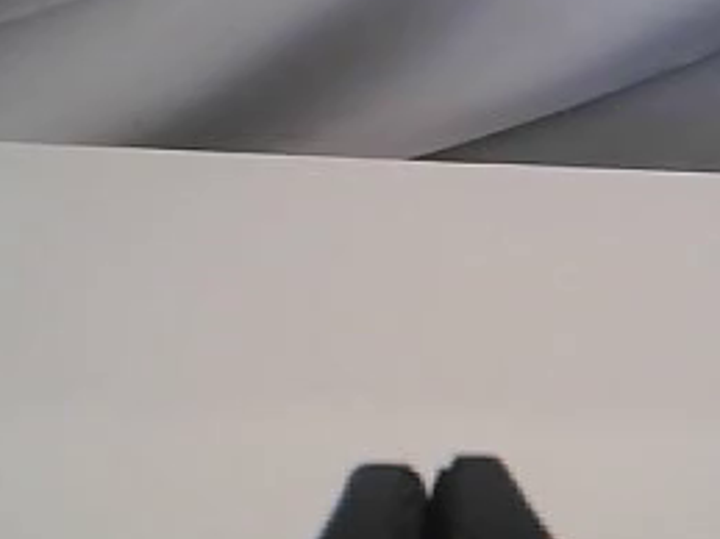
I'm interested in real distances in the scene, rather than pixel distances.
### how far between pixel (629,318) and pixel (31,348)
24.2 cm

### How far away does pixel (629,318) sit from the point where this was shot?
56.4 cm

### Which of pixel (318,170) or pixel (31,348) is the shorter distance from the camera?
pixel (31,348)

